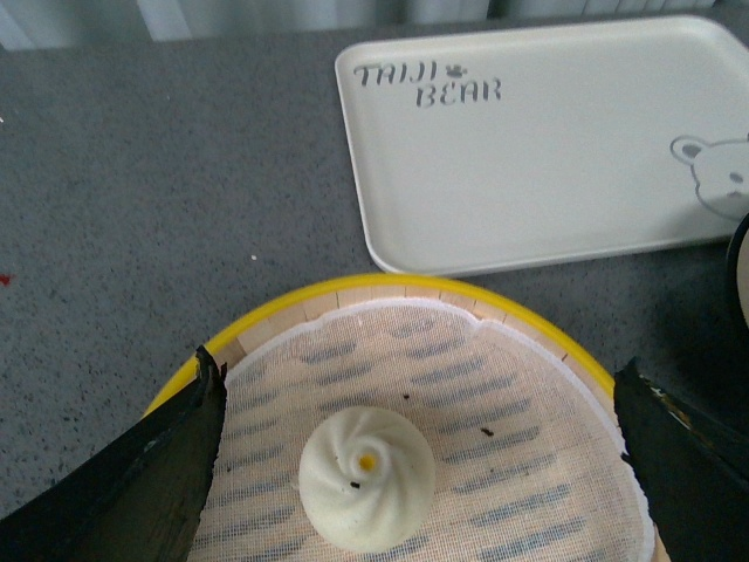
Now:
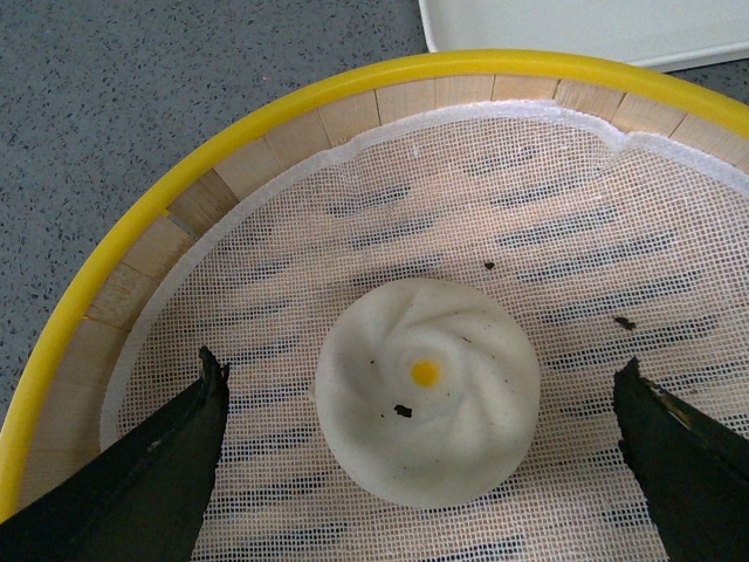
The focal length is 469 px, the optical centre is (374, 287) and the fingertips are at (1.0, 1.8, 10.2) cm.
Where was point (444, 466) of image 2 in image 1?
[378, 519]
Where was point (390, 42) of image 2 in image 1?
[342, 238]
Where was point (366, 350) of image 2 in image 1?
[332, 451]
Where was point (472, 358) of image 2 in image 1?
[393, 454]
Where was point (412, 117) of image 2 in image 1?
[358, 304]
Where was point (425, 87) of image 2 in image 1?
[366, 289]
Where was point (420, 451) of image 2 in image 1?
[364, 510]
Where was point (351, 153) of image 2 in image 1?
[320, 325]
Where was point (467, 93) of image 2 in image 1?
[390, 293]
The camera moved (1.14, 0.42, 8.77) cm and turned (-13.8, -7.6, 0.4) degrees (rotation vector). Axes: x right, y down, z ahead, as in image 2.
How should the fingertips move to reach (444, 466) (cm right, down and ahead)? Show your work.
Match in image 1: (378, 519)
Lens distortion: small
Corrected for the turn = (378, 519) rotated by (13.8, 7.6, -0.4) degrees = (439, 392)
Shift in y = 392 - 466 = -74 px
Pixels from centre = 392 - 287 = 105 px
Depth = (focal length * move down - pixels from centre * move ahead) / shift = (469 * 0.42 - 105 * 8.77) / (-74) = (196.98 - 920.85) / (-74) = -723.87 / (-74) = 9.8 cm
Right of the camera = (x - centre x) * depth / focal length = (444 - 374) * 9.8 / 469 = 1.5 cm
Down from the camera = (y - centre y) * depth / focal length = (466 - 287) * 9.8 / 469 = 3.7 cm
Offset = (right, down, depth) - fingertips = (1.5, 3.7, 9.8) - (1.0, 1.8, 10.2) = (0.5, 1.9, -0.4) cm
Is that point where the fingertips would close? maybe
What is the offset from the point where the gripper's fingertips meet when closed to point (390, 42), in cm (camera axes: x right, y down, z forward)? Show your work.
Match in image 1: (342, 238)
Lens distortion: small
Corrected for the turn = (342, 238) rotated by (13.8, 7.6, -0.4) degrees = (404, 118)
Shift in y = 118 - 42 = 76 px
Pixels from centre = 118 - 287 = -169 px
Depth = (focal length * move down - pixels from centre * move ahead) / shift = (469 * 0.42 - (-169) * 8.77) / 76 = (196.98 - (-1482.13)) / 76 = 1679.11 / 76 = 22.1 cm
Right of the camera: about 0.8 cm
Down from the camera: about -11.7 cm
Offset = (right, down, depth) - fingertips = (0.8, -11.7, 22.1) - (1.0, 1.8, 10.2) = (-0.2, -13.5, 11.9) cm
Is that point where the fingertips would close? no
